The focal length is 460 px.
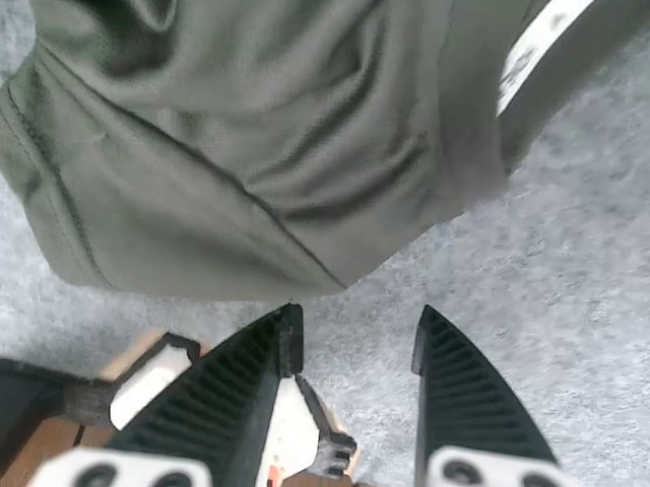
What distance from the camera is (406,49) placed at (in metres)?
0.149

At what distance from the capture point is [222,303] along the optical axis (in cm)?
21.1

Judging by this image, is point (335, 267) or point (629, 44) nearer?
point (629, 44)

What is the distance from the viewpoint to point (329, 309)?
20.9cm

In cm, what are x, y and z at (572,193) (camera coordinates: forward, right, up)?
(17.0, 8.8, 1.9)

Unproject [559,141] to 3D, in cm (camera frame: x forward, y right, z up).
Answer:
(16.0, 7.8, 3.6)

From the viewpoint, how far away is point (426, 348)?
11.4 cm

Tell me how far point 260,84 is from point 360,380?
0.149 m

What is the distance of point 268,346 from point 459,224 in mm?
99

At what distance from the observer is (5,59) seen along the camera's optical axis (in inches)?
6.31

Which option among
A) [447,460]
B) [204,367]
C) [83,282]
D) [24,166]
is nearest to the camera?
[447,460]

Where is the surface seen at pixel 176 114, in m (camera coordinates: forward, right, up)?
(0.166, -0.057, 0.047)

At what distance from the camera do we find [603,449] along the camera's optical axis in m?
0.246

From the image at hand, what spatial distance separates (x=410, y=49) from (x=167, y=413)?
0.127 m

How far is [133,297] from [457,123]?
16.1 cm

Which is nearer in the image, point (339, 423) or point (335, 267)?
point (335, 267)

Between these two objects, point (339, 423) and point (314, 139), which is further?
point (339, 423)

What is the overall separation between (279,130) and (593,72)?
0.348 feet

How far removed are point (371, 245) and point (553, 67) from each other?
0.089 metres

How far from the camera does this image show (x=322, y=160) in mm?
171

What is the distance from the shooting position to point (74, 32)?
0.154 m

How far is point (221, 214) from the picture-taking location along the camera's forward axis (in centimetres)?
18.7

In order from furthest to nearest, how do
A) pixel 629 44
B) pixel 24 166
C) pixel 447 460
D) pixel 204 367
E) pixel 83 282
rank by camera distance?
pixel 83 282 > pixel 24 166 > pixel 629 44 > pixel 204 367 > pixel 447 460
